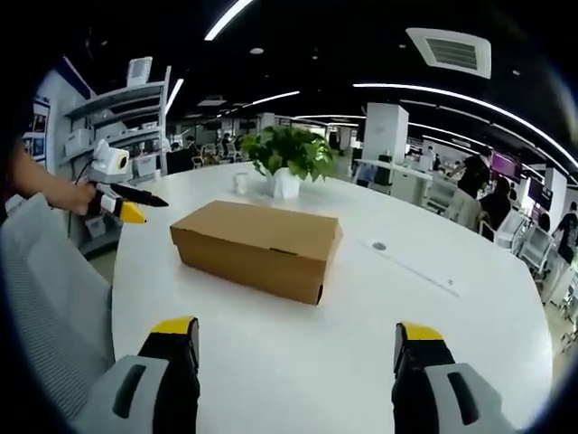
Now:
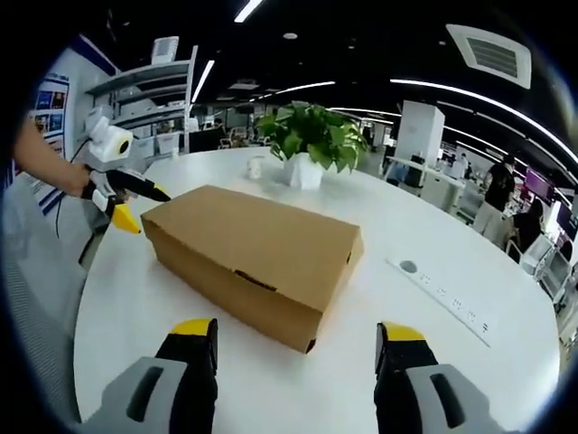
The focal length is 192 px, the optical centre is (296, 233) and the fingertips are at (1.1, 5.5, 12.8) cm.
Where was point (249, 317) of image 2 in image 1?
[268, 286]
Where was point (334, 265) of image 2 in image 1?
[326, 239]
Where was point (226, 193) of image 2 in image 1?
[233, 205]
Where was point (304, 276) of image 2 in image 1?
[310, 246]
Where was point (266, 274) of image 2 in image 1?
[286, 247]
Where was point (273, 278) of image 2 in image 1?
[291, 249]
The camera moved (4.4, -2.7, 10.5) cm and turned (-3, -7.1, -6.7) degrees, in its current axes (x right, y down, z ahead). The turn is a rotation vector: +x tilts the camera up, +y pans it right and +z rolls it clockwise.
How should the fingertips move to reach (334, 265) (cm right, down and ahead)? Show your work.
Same point in image 1: (326, 239)
Lens distortion: small
Corrected for the turn = (326, 239) rotated by (3, 7.1, 6.7) degrees = (351, 234)
Shift in y = 234 - 265 = -31 px
Pixels from centre = 234 - 233 = 1 px
Depth = (focal length · move down - pixels from centre · move ahead) / shift = (192 · (-2.7) - 1 · 10.5) / (-31) = (-518.4 - 10.5) / (-31) = -528.9 / (-31) = 17.1 cm
Right of the camera ≈ 3.5 cm
Down from the camera ≈ 2.9 cm
Offset = (right, down, depth) - fingertips = (3.5, 2.9, 17.1) - (1.1, 5.5, 12.8) = (2.4, -2.6, 4.3) cm
If I closed now, would that point be between the fingertips? no
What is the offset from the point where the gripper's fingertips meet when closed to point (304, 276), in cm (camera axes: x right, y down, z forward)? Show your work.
Same point in image 1: (310, 246)
Lens distortion: small
Corrected for the turn = (310, 246) rotated by (3, 7.1, 6.7) degrees = (333, 239)
Shift in y = 239 - 276 = -37 px
Pixels from centre = 239 - 233 = 6 px
Depth = (focal length · move down - pixels from centre · move ahead) / shift = (192 · (-2.7) - 6 · 10.5) / (-37) = (-518.4 - 63) / (-37) = -581.4 / (-37) = 15.7 cm
Right of the camera = (x - centre x) · depth / focal length = (304 - 296) · 15.7 / 192 = 0.7 cm
Down from the camera = (y - centre y) · depth / focal length = (276 - 233) · 15.7 / 192 = 3.5 cm
Offset = (right, down, depth) - fingertips = (0.7, 3.5, 15.7) - (1.1, 5.5, 12.8) = (-0.4, -2.0, 2.9) cm
If I closed now, would that point be between the fingertips? no
